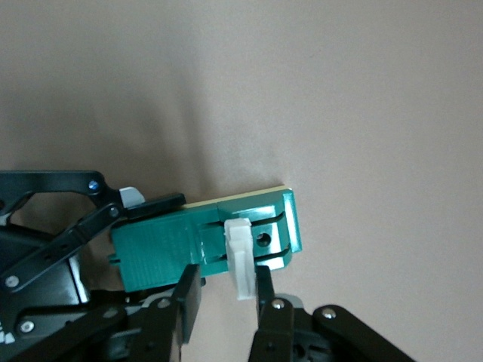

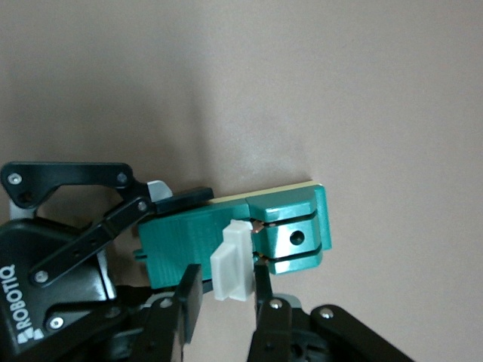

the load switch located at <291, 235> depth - 17.0 centimeters
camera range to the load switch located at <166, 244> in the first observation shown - 18.1 centimeters
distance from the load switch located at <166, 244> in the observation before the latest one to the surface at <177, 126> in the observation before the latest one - 8.1 centimeters
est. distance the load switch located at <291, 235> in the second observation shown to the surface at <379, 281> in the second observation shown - 11.0 centimeters
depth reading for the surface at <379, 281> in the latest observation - 22.9 centimeters
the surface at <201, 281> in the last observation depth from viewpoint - 16.1 centimeters
